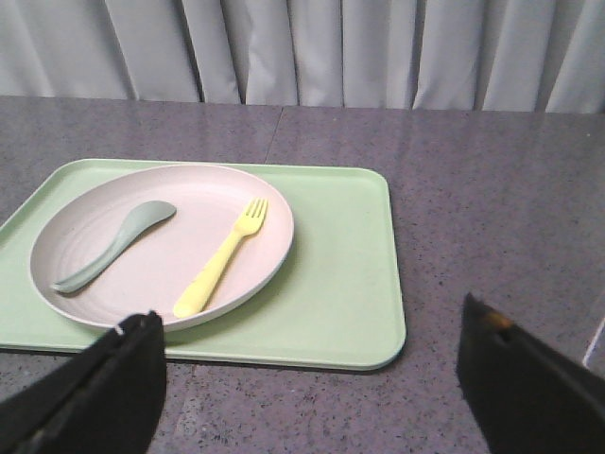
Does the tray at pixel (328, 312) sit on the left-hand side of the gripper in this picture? Nope
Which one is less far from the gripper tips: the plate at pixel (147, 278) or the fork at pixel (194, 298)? The fork
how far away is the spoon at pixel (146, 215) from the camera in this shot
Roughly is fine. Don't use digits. Forty-five centimetres
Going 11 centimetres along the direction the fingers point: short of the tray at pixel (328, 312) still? Yep
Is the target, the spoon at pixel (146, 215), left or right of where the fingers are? Left
